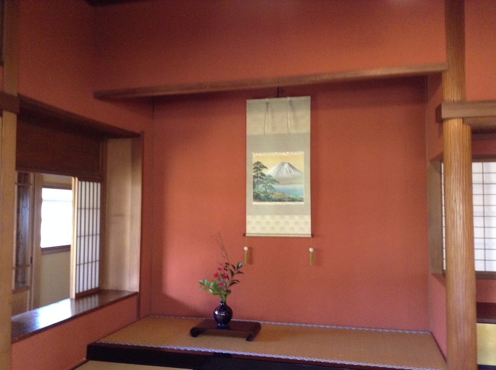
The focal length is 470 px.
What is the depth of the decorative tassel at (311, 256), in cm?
433.1
